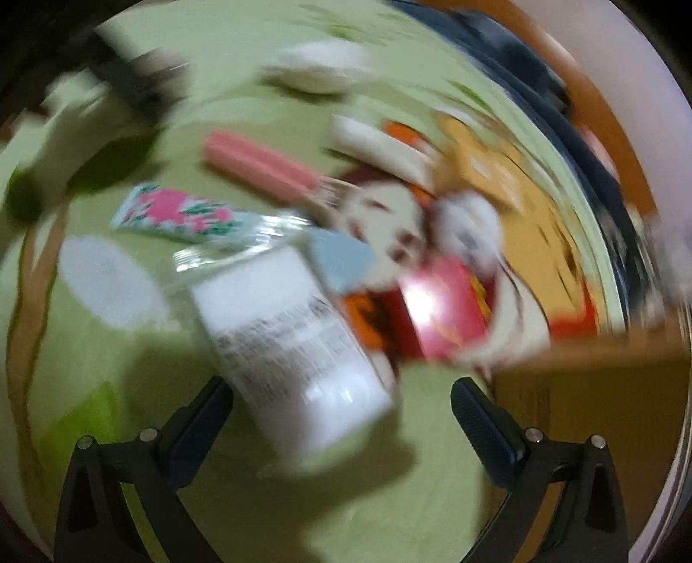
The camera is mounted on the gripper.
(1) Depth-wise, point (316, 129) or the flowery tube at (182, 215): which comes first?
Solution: the flowery tube at (182, 215)
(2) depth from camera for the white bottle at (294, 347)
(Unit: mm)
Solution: 120 millimetres
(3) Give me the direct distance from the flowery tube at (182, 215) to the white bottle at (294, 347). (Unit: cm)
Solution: 10.3 centimetres
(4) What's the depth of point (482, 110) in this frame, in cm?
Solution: 34.3 centimetres
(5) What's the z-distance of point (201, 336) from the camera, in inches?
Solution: 5.2 inches
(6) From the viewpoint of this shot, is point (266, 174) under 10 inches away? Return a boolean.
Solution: true
